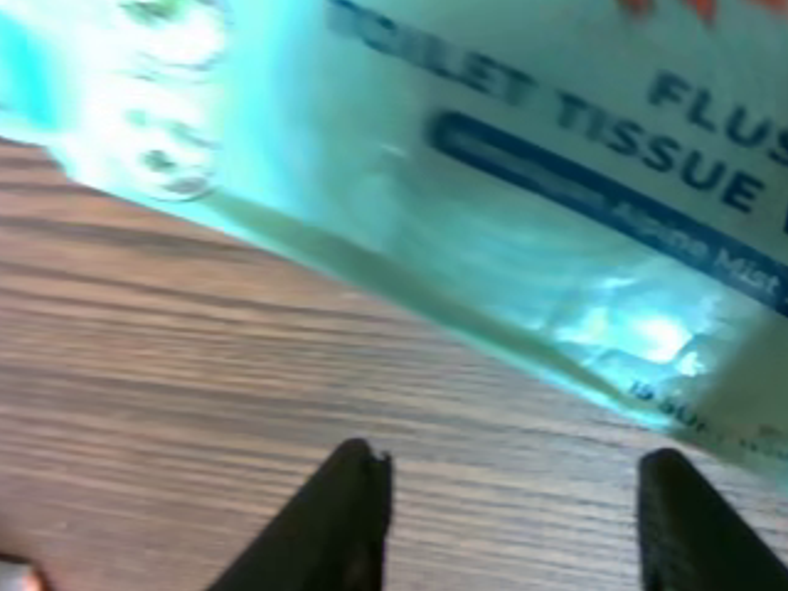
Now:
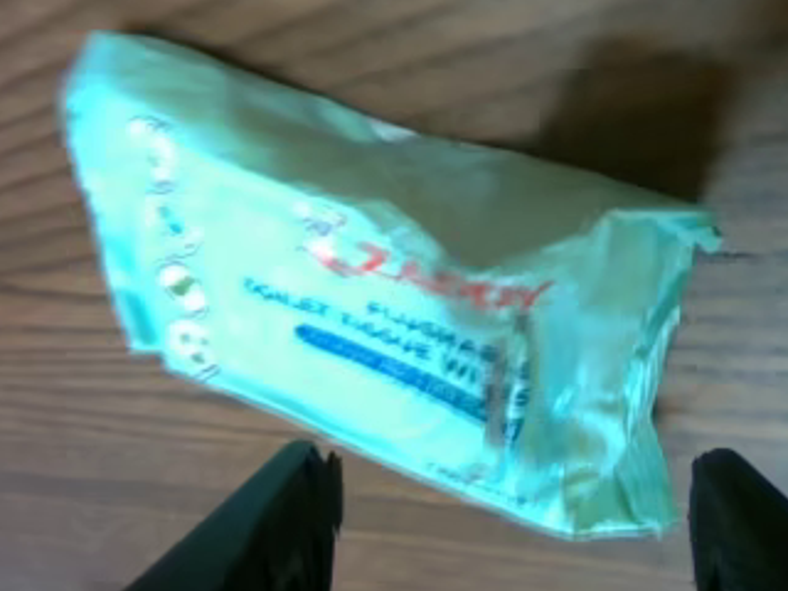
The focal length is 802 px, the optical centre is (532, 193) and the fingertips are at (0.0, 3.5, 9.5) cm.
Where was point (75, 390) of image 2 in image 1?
out of view
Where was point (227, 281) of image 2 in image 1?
[288, 3]
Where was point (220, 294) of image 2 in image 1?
[262, 29]
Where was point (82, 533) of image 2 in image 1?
out of view
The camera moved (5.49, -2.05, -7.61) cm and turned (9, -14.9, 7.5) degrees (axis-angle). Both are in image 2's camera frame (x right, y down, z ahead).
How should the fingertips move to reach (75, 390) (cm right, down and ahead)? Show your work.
Match in image 1: out of view, so can't triangulate
Estimated depth ~ 22.6 cm
Right of the camera = (x - centre x) * depth / focal length = (75 - 532) * 22.6 / 802 = -12.9 cm
Down from the camera = (y - centre y) * depth / focal length = (390 - 193) * 22.6 / 802 = 5.6 cm
Offset = (right, down, depth) - fingertips = (-12.9, 5.6, 22.6) - (0.0, 3.5, 9.5) = (-12.9, 2.1, 13.1) cm
Is that point where the fingertips would close? no
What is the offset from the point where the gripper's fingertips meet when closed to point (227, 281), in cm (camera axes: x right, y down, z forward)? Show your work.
Match in image 1: (288, 3)
Lens distortion: small
Without the rotation = (288, 3) rotated by (-9, 14.9, -7.5) degrees = (493, 156)
Shift in x = 493 - 227 = 266 px
Pixels from centre = 493 - 532 = -39 px
Depth = (focal length * move right - pixels from centre * move ahead) / shift = (802 * 5.49 - (-39) * (-7.61)) / 266 = (4402.98 - 296.79) / 266 = 4106.19 / 266 = 15.4 cm
Right of the camera = (x - centre x) * depth / focal length = (227 - 532) * 15.4 / 802 = -5.9 cm
Down from the camera = (y - centre y) * depth / focal length = (281 - 193) * 15.4 / 802 = 1.7 cm
Offset = (right, down, depth) - fingertips = (-5.9, 1.7, 15.4) - (0.0, 3.5, 9.5) = (-5.9, -1.8, 5.9) cm
Is that point where the fingertips would close? no
